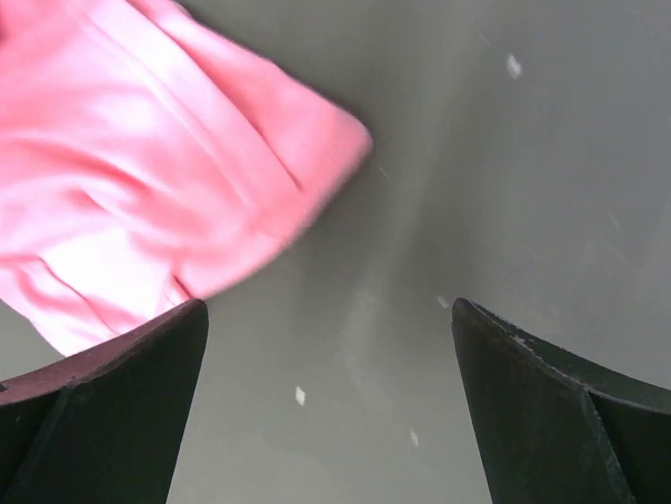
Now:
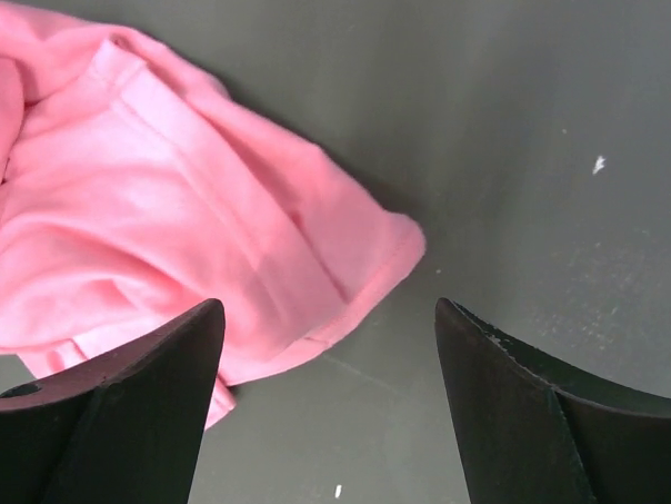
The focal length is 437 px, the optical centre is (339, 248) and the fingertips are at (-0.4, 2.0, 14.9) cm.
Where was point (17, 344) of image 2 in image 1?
out of view
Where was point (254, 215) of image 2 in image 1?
[219, 123]
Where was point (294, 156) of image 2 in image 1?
[254, 71]
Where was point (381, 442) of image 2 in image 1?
[340, 344]
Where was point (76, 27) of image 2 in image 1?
out of view
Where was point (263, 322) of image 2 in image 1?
[229, 215]
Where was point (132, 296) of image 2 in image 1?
[105, 202]
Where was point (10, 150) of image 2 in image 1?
out of view
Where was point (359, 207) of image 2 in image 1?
[311, 110]
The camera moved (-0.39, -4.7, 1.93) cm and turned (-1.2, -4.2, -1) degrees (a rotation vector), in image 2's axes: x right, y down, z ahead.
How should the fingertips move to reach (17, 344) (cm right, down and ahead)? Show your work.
In image 1: out of view, so can't triangulate
Depth by eye ≈ 18.9 cm
Right of the camera ≈ -14.2 cm
Down from the camera ≈ 4.2 cm
Offset = (right, down, depth) - fingertips = (-14.2, 4.2, 18.9) - (-0.4, 2.0, 14.9) = (-13.8, 2.2, 4.0) cm
Between the fingers? no
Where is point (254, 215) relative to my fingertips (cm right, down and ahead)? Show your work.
In image 1: (219, 123)
Lens distortion: small
Corrected for the turn = (219, 123) rotated by (1.2, 4.2, 1) degrees = (254, 113)
Parallax in y = 113 - 215 = -102 px
Pixels from centre = 113 - 248 = -135 px
Depth = (focal length · move down - pixels from centre · move ahead) / parallax = (437 · (-4.7) - (-135) · 1.93) / (-102) = (-2053.9 - (-260.55)) / (-102) = -1793.35 / (-102) = 17.6 cm
Right of the camera = (x - centre x) · depth / focal length = (254 - 339) · 17.6 / 437 = -3.4 cm
Down from the camera = (y - centre y) · depth / focal length = (215 - 248) · 17.6 / 437 = -1.3 cm
Offset = (right, down, depth) - fingertips = (-3.4, -1.3, 17.6) - (-0.4, 2.0, 14.9) = (-3.0, -3.3, 2.7) cm
Between the fingers? no
